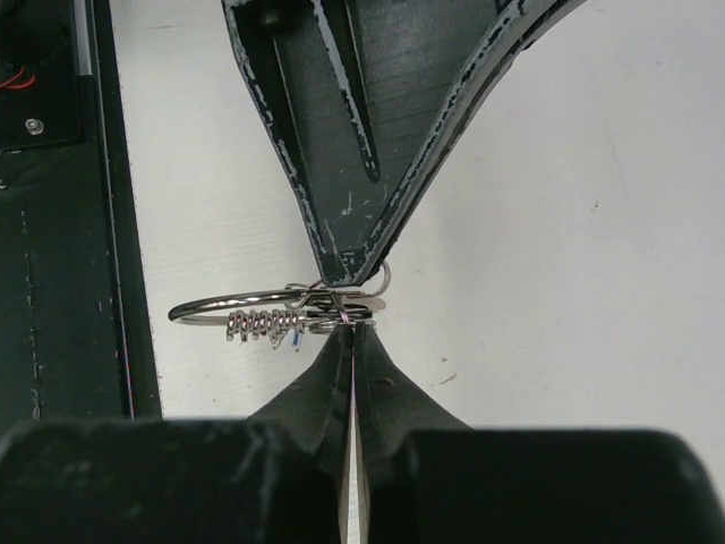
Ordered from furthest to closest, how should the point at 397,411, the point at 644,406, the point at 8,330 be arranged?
1. the point at 644,406
2. the point at 8,330
3. the point at 397,411

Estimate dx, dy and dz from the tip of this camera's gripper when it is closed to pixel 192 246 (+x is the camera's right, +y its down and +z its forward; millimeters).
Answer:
(-141, -41, 261)

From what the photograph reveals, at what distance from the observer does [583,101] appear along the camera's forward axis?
18.88 inches

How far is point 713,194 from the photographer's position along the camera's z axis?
474mm

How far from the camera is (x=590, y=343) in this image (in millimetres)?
430

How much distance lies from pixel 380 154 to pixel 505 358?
33.0 cm

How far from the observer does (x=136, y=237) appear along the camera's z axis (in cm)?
40.7

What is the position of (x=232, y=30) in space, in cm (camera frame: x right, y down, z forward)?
(-3.1, -5.9, 11.8)

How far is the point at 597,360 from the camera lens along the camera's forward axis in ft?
1.401

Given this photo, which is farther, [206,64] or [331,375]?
[206,64]

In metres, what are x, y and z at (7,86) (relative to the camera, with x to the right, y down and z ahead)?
(-0.302, -0.157, 0.409)

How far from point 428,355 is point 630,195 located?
250 mm

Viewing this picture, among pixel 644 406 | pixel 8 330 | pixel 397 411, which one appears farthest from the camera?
pixel 644 406

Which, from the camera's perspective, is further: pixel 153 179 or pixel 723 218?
pixel 723 218

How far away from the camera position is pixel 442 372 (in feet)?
1.347

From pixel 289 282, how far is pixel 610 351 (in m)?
0.287

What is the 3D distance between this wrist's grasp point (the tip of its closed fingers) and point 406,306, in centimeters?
27.3

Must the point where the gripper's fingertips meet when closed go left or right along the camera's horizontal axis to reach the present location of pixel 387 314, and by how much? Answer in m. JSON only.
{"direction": "right", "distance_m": 0.024}

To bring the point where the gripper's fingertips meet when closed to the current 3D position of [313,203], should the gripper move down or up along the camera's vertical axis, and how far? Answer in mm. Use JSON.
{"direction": "up", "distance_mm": 39}

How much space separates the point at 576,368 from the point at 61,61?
0.523 meters

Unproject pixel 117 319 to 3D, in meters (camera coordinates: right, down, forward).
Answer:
(-0.199, 0.038, 0.393)

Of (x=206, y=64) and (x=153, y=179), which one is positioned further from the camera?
(x=206, y=64)

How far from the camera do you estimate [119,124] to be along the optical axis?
1.398 ft

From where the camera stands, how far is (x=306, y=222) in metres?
0.144

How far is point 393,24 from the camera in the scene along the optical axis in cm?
11.6

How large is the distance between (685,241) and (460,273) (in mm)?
223

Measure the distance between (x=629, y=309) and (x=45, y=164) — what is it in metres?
0.525
